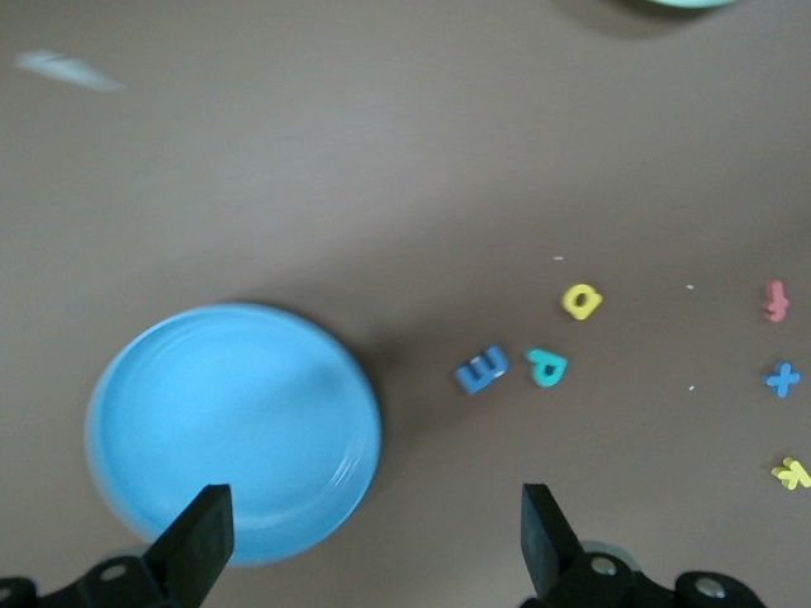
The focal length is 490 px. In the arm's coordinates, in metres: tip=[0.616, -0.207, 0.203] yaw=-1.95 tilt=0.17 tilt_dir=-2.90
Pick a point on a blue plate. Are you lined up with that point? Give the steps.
Blue plate: pixel (241, 395)
Going straight down, the gripper lands at: (367, 330)
Gap right in the image ≈ -0.093 m
Gap up in the image ≈ -0.044 m
Image right, in the arm's axes = (cos(yaw), sin(yaw)) = (cos(-1.95), sin(-1.95)) = (-0.370, -0.929)
Image up, in the arm's axes = (-sin(yaw), cos(yaw)) = (0.929, -0.370)
Move = gap right * image right + gap up * image up = -0.093 * (-0.370, -0.929) + (-0.044) * (0.929, -0.370) = (-0.006, 0.103) m
Target = tip + move = (0.616, -0.207) + (-0.006, 0.103) = (0.610, -0.104) m
Length of the move = sqrt((-0.006)^2 + 0.103^2) = 0.103 m
Lined up (within 0.02 m)? 0.103 >= 0.02, so no
